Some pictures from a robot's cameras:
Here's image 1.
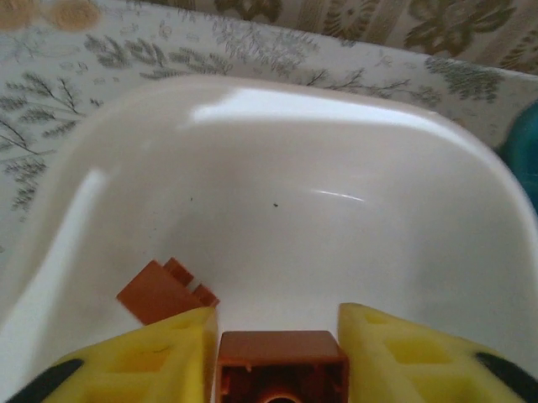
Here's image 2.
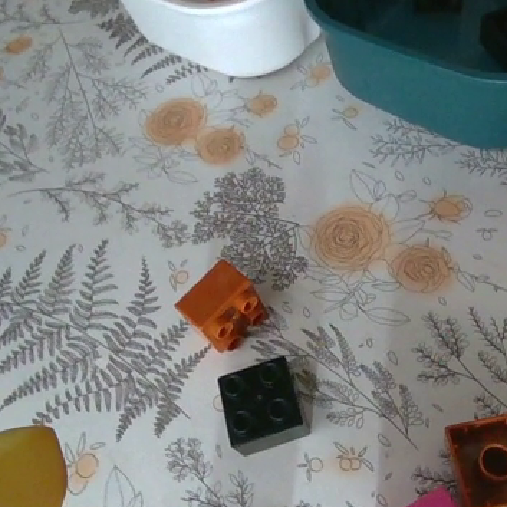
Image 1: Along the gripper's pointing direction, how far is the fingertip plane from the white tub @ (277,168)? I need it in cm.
Approx. 8.2 centimetres.
